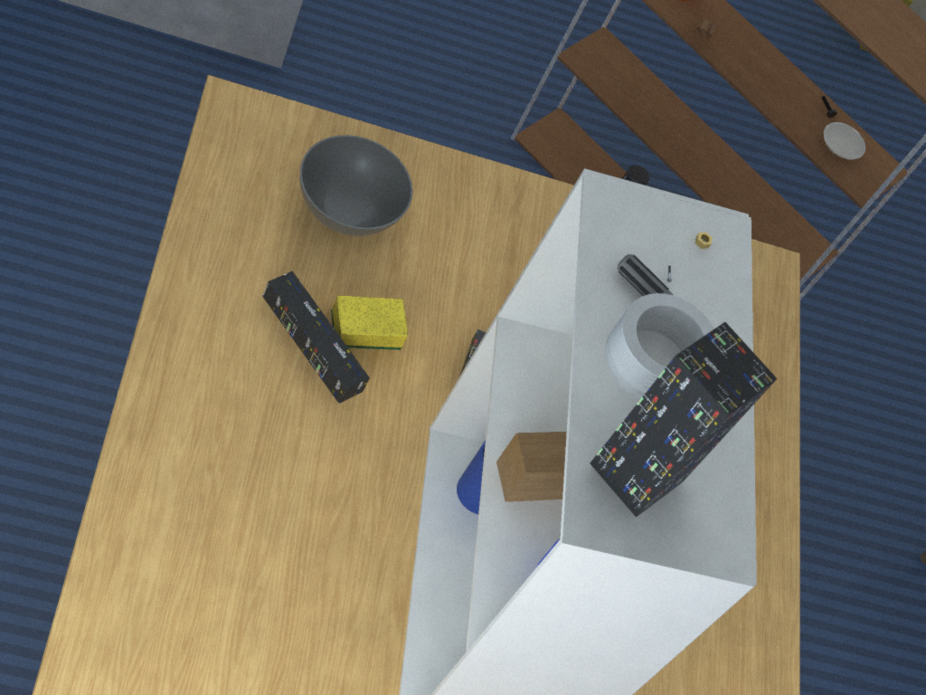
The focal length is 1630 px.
**Question:** Point (404, 90) — depth? Use m.
**Answer:** 3.7m

**Question:** Which is nearer to us in this shot, point (382, 169) or the box at (682, 418)?
**Answer:** the box at (682, 418)

**Question:** Determine whether point (779, 513) is located at a distance greater than 3.2m from the camera.
**Answer:** no

**Question:** Using depth, how far is point (5, 369) from the box at (682, 418)? Use m.
**Answer:** 1.9m

